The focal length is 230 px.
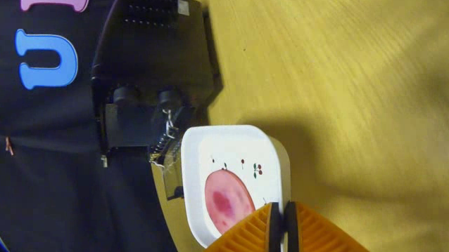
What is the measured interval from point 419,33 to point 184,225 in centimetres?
67.2

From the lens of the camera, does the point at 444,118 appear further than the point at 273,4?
No

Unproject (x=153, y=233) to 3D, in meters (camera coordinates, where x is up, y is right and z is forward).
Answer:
(-0.531, -0.343, 0.880)

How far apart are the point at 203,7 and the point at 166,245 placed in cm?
101.0

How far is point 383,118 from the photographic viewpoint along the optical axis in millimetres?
140

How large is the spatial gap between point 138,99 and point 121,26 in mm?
135

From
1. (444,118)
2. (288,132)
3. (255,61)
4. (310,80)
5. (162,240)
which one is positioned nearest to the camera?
(444,118)

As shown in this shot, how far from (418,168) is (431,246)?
0.080 m

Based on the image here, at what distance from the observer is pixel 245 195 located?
0.632ft

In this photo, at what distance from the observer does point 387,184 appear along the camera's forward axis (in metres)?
0.139

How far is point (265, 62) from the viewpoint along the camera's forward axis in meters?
0.263

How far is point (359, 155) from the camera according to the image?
16.1 centimetres

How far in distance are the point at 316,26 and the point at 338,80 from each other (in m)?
0.069

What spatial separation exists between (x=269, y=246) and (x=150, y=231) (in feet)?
3.225

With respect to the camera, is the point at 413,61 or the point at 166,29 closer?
the point at 413,61

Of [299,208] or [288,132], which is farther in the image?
[288,132]

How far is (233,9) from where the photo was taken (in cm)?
33.4

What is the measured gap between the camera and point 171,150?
1.634 feet

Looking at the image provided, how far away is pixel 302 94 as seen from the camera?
0.700ft

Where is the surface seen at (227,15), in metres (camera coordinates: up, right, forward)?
(0.212, -0.005, 0.352)

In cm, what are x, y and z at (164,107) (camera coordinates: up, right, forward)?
(3.0, -8.8, 32.7)

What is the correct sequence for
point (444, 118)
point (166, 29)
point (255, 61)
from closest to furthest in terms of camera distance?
1. point (444, 118)
2. point (255, 61)
3. point (166, 29)

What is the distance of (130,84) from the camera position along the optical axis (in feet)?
0.924
